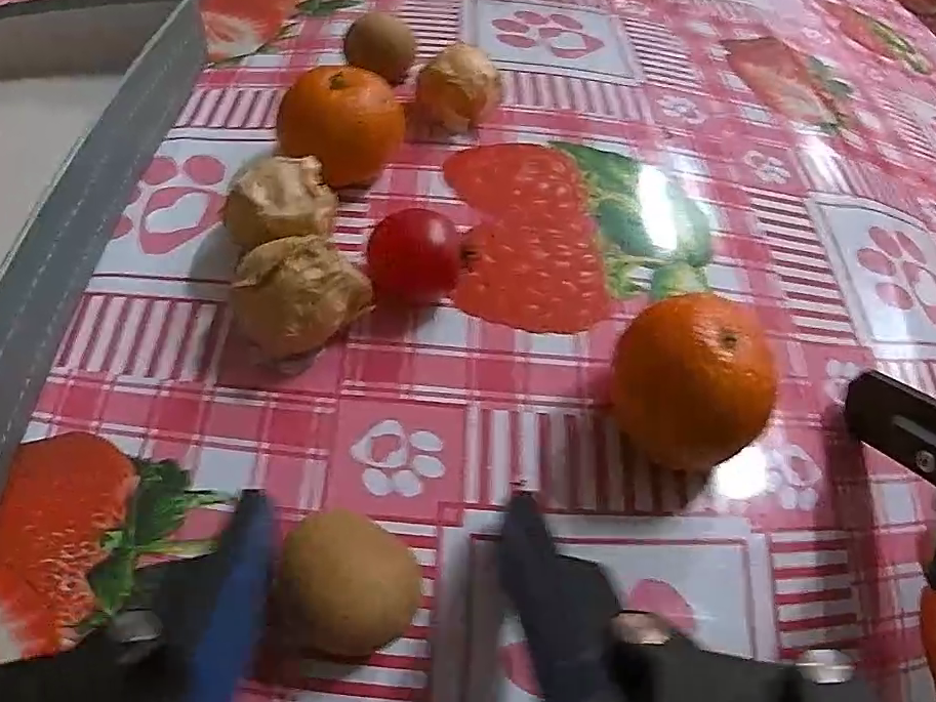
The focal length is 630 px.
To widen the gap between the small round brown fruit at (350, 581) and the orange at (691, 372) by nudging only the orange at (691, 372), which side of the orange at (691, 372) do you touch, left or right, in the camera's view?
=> Left.
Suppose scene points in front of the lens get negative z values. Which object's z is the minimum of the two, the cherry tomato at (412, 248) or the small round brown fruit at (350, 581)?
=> The cherry tomato.
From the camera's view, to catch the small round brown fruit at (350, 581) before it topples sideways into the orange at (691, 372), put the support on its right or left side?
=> Right.
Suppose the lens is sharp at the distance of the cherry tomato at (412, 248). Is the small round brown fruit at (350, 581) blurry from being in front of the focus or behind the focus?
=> In front of the focus.
